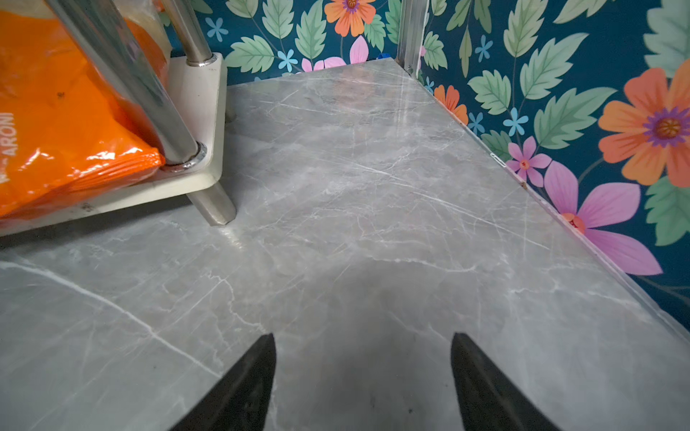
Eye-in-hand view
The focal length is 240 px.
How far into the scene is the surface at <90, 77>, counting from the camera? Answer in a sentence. It's roughly 13 cm from the lens.
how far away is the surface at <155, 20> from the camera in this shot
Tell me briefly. About 23 cm from the camera.
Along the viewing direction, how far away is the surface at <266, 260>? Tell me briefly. Somewhere near 19 cm.
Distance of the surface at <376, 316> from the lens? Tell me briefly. Somewhere near 17 cm.
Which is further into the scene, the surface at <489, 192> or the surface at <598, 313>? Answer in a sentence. The surface at <489, 192>, it's more distant.
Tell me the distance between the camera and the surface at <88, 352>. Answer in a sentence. That's 16 cm.
